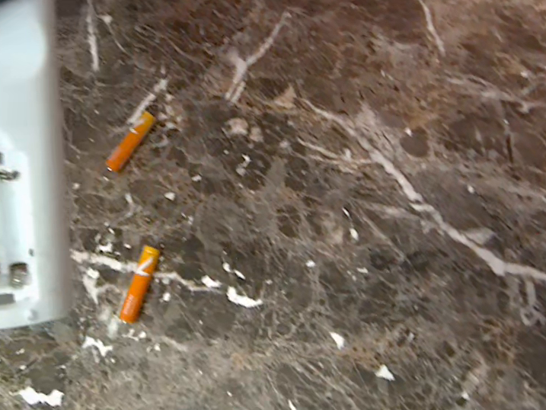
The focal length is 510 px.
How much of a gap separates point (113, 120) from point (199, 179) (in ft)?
0.27

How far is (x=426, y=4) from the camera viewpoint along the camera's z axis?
320 millimetres

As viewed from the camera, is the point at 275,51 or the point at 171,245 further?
the point at 275,51

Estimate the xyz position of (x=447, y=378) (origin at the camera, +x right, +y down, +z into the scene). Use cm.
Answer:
(8.6, 8.0, 25.9)

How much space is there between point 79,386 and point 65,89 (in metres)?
0.20

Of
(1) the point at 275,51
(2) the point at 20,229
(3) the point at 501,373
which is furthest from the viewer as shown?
(1) the point at 275,51

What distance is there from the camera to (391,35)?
320 millimetres

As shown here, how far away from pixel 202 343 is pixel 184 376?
1.9 centimetres

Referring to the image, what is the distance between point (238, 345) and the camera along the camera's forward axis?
0.948 ft

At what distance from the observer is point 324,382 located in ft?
0.89

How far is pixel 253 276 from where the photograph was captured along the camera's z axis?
298 millimetres

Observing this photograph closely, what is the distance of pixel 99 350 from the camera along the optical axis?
0.31 meters

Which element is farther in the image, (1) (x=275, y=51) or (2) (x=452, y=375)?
(1) (x=275, y=51)

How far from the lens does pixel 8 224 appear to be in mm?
182

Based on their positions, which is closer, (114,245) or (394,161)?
(394,161)

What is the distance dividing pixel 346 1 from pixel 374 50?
0.04m

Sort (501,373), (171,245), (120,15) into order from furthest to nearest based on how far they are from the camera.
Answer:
1. (120,15)
2. (171,245)
3. (501,373)

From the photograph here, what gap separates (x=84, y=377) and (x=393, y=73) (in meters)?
0.25

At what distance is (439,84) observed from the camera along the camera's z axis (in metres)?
0.30

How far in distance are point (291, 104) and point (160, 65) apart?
10.4 cm

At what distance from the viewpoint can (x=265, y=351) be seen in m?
0.28

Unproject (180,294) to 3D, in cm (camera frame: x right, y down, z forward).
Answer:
(-5.6, 5.0, 30.6)

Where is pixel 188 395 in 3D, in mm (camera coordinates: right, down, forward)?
(-47, 99, 288)
